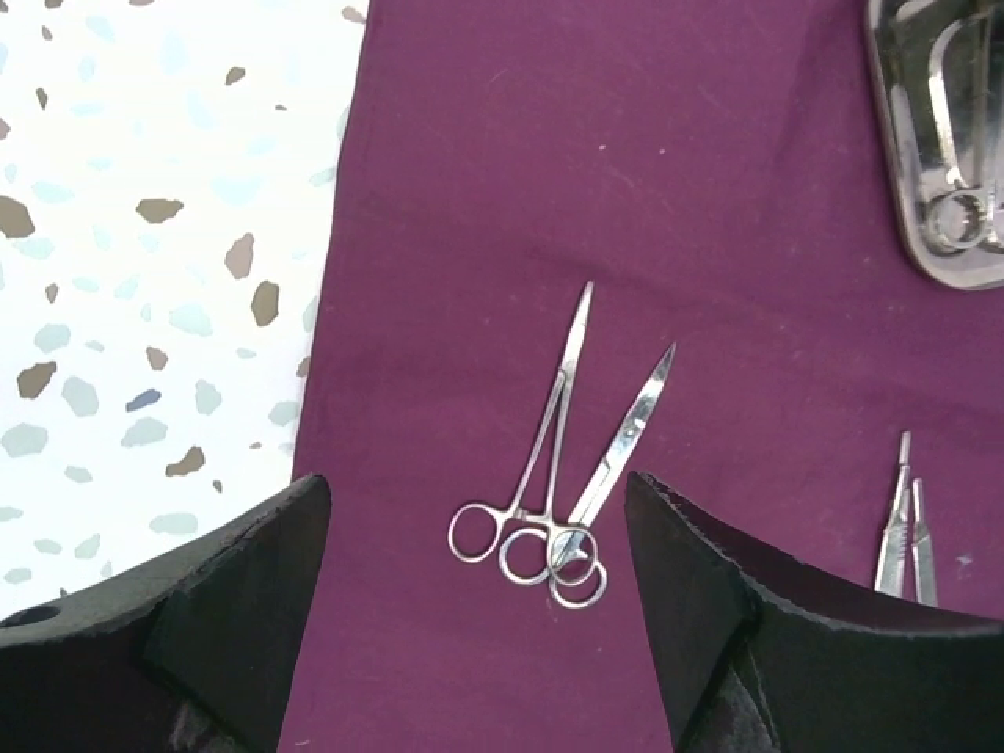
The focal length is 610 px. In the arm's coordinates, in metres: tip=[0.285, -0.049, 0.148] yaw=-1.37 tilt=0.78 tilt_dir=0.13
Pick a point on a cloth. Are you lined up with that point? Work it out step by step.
Cloth: pixel (678, 156)
Spot straight below the gripper: (470, 415)
Gap right in the picture ≈ 0.097 m
Gap up in the picture ≈ 0.121 m
Picture right, in the arm's axes = (cos(yaw), sin(yaw)) = (cos(-1.37), sin(-1.37)) = (0.199, -0.980)
Picture up, in the arm's axes = (-sin(yaw), cos(yaw)) = (0.980, 0.199)
Move = gap right · picture right + gap up · picture up = 0.097 · (0.199, -0.980) + 0.121 · (0.980, 0.199) = (0.138, -0.071) m
New position = tip + move = (0.285, -0.049) + (0.138, -0.071) = (0.423, -0.120) m
Length of the move = √(0.138² + (-0.071)²) = 0.155 m
Lined up (within 0.02 m)? 0.155 ≥ 0.02, so no
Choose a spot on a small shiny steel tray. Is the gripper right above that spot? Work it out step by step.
Small shiny steel tray: pixel (935, 47)
Spot straight below the gripper: (470, 415)
Gap right in the picture ≈ 0.220 m
Gap up in the picture ≈ 0.175 m
Picture right, in the arm's axes = (cos(yaw), sin(yaw)) = (cos(-1.37), sin(-1.37)) = (0.199, -0.980)
Picture up, in the arm's axes = (-sin(yaw), cos(yaw)) = (0.980, 0.199)
Move = gap right · picture right + gap up · picture up = 0.220 · (0.199, -0.980) + 0.175 · (0.980, 0.199) = (0.215, -0.181) m
New position = tip + move = (0.285, -0.049) + (0.215, -0.181) = (0.500, -0.230) m
Length of the move = √(0.215² + (-0.181)²) = 0.281 m
Lined up (within 0.02 m)? 0.281 ≥ 0.02, so no
